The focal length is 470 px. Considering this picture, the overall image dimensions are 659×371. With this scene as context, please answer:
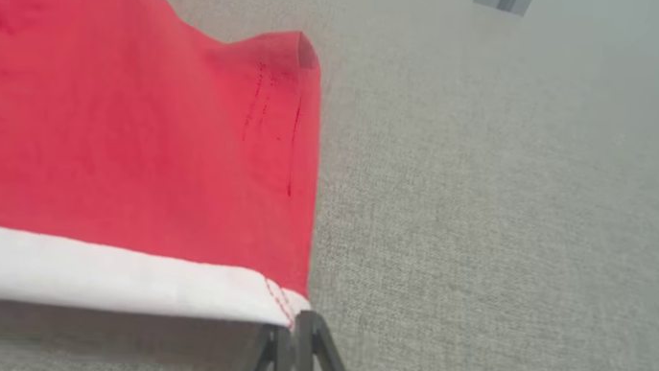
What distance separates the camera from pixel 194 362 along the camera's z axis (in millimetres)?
111

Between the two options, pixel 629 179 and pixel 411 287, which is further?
pixel 629 179

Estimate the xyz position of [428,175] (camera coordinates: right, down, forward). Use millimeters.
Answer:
(37, -3, 188)

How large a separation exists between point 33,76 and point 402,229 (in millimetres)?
143

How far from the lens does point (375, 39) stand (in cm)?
27.0

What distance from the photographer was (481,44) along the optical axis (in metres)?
0.302

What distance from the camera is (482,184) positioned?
19.2 cm

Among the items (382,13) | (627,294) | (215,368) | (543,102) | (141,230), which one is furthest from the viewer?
(382,13)

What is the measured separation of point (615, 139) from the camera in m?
0.251

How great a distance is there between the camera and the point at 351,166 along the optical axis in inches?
7.09

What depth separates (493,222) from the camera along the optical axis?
17.7cm

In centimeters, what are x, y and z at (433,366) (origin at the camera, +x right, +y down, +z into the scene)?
(2.9, 5.0, 12.8)

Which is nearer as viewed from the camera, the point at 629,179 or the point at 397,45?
the point at 629,179

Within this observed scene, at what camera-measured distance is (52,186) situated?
141mm

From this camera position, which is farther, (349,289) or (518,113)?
(518,113)

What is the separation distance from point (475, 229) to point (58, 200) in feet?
0.450

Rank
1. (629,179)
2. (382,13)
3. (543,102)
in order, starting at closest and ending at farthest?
(629,179) < (543,102) < (382,13)

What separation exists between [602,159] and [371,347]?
16.2cm

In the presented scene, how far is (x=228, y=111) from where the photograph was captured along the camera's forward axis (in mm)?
183

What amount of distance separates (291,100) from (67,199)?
9.1cm

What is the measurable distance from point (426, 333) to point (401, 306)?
0.42 inches

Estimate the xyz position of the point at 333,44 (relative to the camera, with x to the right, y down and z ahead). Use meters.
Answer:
(0.001, -0.067, 0.251)

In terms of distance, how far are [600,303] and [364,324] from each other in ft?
0.280
